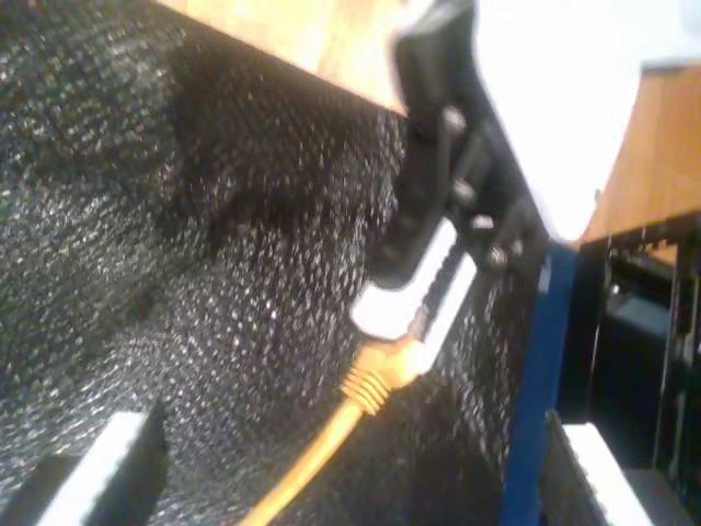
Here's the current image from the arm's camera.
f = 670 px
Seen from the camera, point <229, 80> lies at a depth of 54.0 cm.
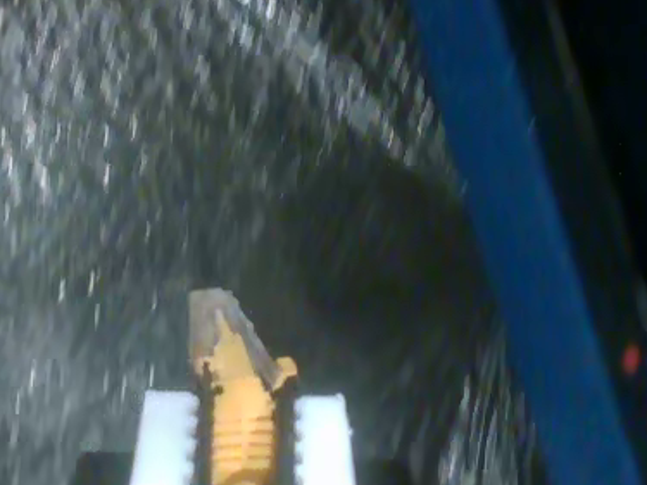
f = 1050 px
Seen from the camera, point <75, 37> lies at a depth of 43.6 cm.
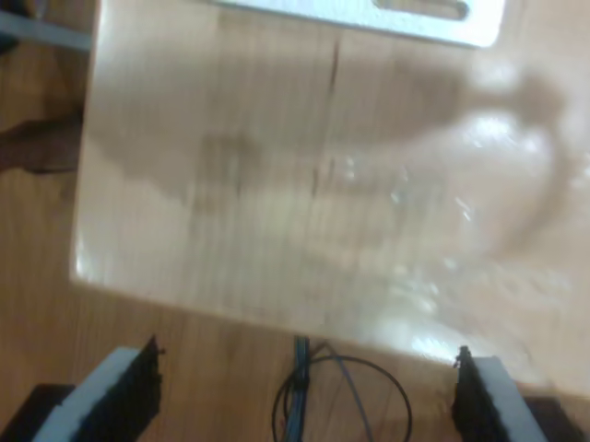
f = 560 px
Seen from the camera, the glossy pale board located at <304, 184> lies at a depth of 19.8 cm.
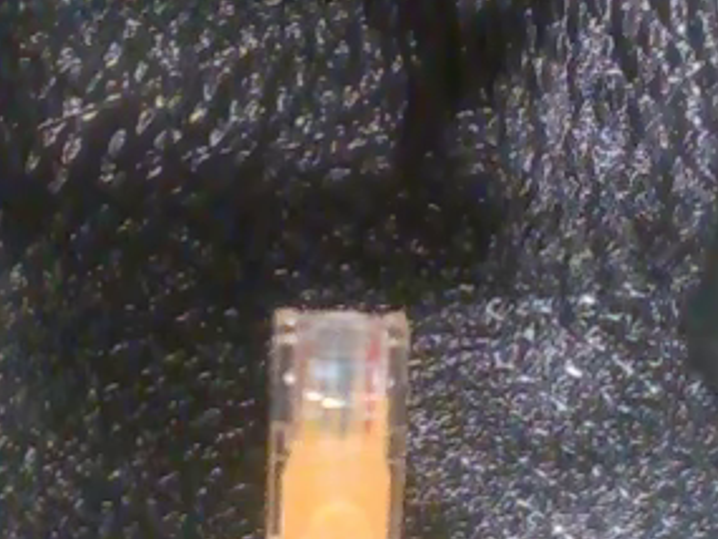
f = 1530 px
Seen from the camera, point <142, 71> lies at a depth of 41.5 cm.
